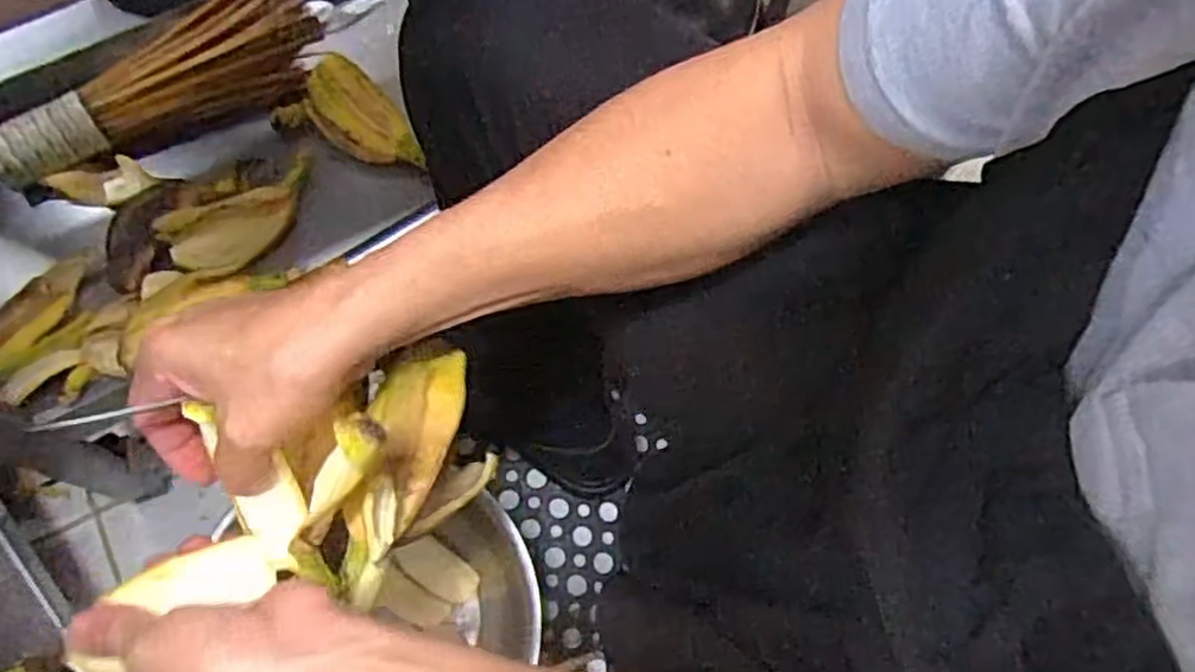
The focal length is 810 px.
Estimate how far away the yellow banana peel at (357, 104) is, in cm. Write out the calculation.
Opposite edges: (281, 107), (423, 169)
Actual span ≈ 13.3 cm
Span in the image = √((423 − 281)² + (169 − 107)²) = 155 px
Depth = focal length × actual span / span in the image = 810 × 13.3 / 155 = 69.5 cm
